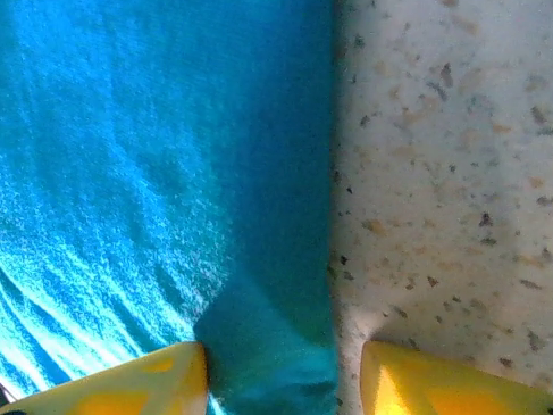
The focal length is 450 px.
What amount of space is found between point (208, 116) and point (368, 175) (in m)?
0.029

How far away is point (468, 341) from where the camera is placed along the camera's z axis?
0.250 ft

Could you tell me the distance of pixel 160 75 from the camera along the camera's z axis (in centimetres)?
7.8

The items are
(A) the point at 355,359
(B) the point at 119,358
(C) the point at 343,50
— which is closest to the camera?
(C) the point at 343,50

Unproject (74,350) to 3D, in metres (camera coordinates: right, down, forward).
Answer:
(-0.063, 0.044, 0.138)

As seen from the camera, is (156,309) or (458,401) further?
(156,309)

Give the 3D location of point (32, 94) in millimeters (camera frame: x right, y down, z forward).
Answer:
(-56, -26, 100)

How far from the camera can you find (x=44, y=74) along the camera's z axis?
0.096m

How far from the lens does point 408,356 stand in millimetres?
82

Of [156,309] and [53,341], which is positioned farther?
[53,341]

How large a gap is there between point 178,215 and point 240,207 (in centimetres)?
1.5

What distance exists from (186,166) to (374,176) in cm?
3.4

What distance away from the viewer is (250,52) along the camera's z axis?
69 mm

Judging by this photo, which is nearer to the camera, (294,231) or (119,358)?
(294,231)

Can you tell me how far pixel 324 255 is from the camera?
83mm

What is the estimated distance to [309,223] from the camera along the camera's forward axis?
0.079m

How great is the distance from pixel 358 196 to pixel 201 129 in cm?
3.0

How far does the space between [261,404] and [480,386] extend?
47mm

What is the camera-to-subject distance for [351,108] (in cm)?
7.0

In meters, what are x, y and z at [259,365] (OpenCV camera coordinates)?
(-0.004, 0.033, 0.093)

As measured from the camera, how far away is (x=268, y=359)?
3.63 inches

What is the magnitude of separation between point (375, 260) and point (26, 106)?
86mm

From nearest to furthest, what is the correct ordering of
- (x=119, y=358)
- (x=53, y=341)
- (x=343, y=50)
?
(x=343, y=50) < (x=119, y=358) < (x=53, y=341)
